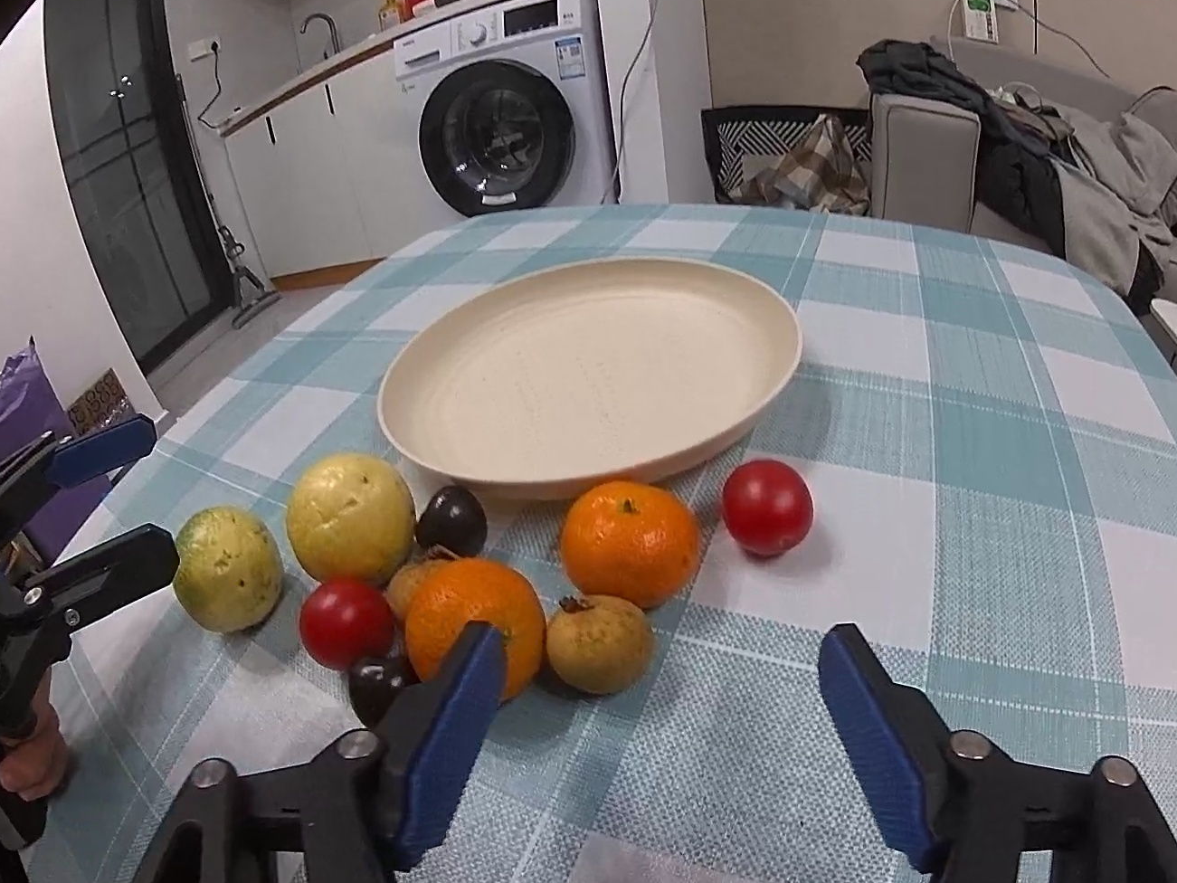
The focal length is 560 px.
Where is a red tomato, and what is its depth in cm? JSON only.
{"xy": [767, 505], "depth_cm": 16.4}
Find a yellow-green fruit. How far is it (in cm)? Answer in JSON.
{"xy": [229, 574], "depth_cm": 14.7}
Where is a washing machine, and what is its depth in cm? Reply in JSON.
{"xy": [506, 89], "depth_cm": 105.6}
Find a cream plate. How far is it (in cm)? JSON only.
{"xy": [566, 378], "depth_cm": 26.3}
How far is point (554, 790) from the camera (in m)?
0.130
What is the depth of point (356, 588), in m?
0.148
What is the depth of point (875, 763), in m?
0.080
